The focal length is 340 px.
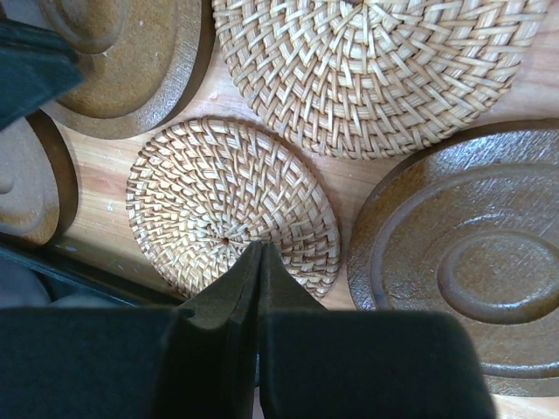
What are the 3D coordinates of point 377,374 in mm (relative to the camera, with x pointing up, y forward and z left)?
(-15, 30, -9)

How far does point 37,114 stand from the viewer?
163 mm

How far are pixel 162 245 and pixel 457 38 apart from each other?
15.3cm

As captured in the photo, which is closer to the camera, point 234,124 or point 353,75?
point 353,75

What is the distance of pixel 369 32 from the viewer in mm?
105

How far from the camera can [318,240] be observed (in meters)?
0.144

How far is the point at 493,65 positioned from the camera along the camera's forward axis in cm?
9.6

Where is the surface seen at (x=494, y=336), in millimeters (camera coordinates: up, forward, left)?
(-50, 129, -84)

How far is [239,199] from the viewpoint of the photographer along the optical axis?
0.151m

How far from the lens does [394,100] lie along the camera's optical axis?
0.370 ft

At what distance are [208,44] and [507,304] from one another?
0.146 metres

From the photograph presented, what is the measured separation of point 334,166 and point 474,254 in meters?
0.060

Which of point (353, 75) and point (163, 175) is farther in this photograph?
point (163, 175)

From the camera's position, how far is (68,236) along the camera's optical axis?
0.675 ft

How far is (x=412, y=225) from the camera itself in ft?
0.408

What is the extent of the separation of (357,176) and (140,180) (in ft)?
0.332
